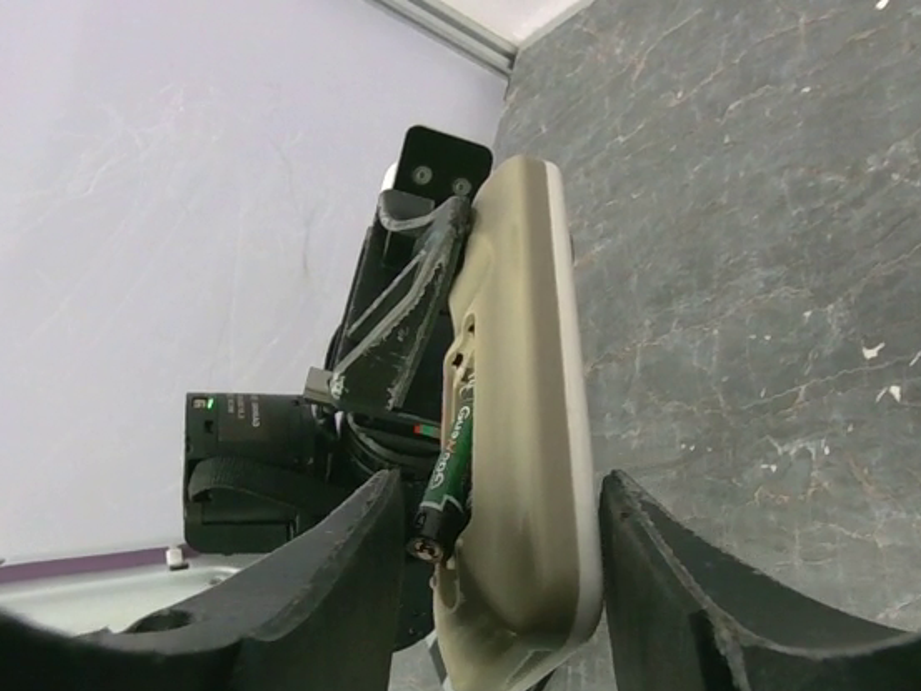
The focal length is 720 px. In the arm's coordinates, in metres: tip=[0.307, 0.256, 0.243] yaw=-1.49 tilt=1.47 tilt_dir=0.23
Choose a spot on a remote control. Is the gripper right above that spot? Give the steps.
Remote control: pixel (525, 417)
Going straight down, the gripper lands at: (501, 482)
Gap right in the picture ≈ 0.018 m
Gap up in the picture ≈ 0.007 m
Picture right, in the arm's axes = (cos(yaw), sin(yaw)) = (cos(-1.49), sin(-1.49)) = (0.081, -0.997)
Picture up, in the arm's axes = (-sin(yaw), cos(yaw)) = (0.997, 0.081)
Move = gap right × picture right + gap up × picture up = 0.018 × (0.081, -0.997) + 0.007 × (0.997, 0.081) = (0.008, -0.017) m
New position = tip + move = (0.307, 0.256) + (0.008, -0.017) = (0.315, 0.239) m
Length of the move = √(0.008² + (-0.017)²) = 0.019 m
Lined up (within 0.02 m)? 0.019 < 0.02, so yes
